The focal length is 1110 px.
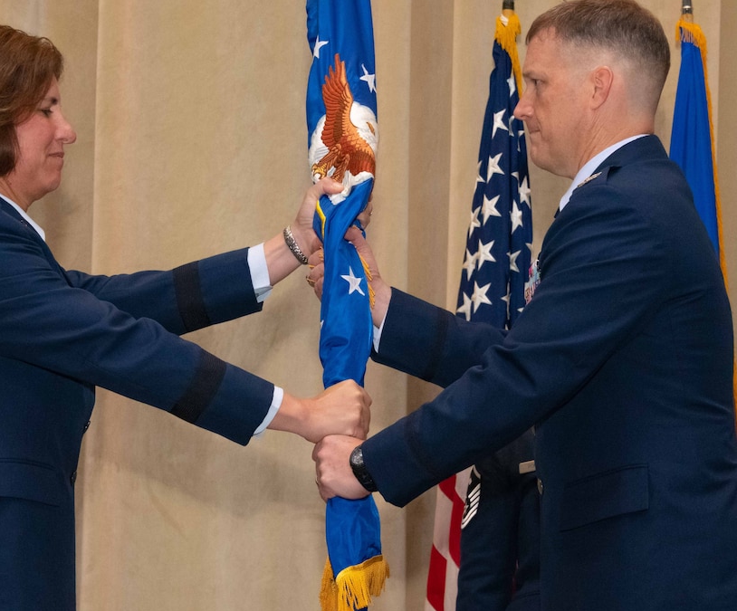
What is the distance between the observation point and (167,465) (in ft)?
11.4

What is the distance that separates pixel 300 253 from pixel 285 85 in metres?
1.03

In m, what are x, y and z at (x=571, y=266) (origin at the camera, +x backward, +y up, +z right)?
(-2.00, 0.07, 0.36)

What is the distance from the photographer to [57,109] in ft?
8.00

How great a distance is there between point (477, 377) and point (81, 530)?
6.19 ft

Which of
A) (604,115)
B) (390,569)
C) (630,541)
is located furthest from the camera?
(390,569)

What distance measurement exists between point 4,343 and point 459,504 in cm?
146

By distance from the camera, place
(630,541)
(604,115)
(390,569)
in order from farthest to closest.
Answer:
(390,569) > (604,115) > (630,541)

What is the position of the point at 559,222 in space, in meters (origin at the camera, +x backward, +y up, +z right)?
(-2.08, 0.15, 0.35)

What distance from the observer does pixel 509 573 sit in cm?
262

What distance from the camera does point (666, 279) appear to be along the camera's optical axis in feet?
6.47

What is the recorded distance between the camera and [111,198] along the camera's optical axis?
3.53 m

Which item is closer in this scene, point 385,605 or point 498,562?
point 498,562

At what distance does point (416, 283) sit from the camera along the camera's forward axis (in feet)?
12.2

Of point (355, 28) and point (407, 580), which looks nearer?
point (355, 28)

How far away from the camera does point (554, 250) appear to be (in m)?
2.08

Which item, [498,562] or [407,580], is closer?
[498,562]

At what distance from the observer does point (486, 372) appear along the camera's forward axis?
80.6 inches

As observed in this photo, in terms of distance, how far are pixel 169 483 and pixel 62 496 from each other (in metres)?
1.41

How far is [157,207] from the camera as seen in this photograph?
3.53m

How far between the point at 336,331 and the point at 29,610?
853 millimetres

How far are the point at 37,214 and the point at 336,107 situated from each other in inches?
60.5

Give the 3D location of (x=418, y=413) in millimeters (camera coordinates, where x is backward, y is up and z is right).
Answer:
(-2126, -207, 96)
